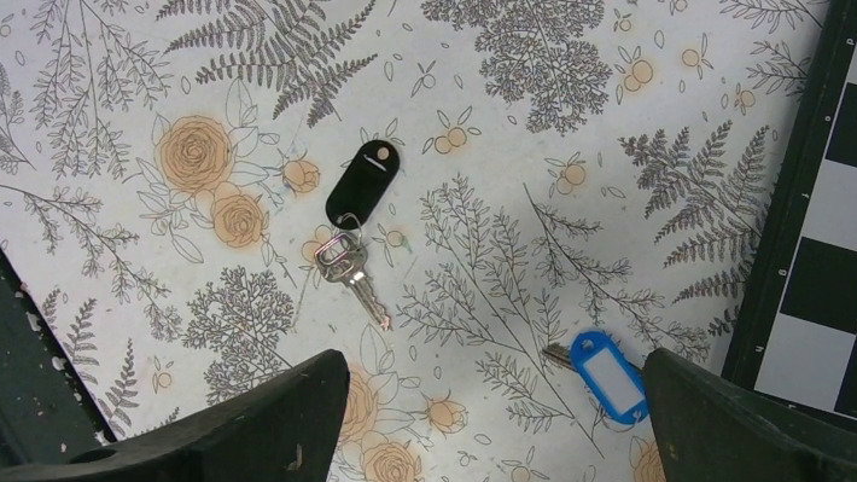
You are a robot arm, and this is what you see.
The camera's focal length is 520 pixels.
If the robot picked up the blue-tagged key near (610, 378), which horizontal direction would it need to carry it to reach the black-tagged key near (362, 184)? Left
Up or down in the image: which way must the black-tagged key near (362, 184) move to reach the blue-tagged key near (610, 378)? Down
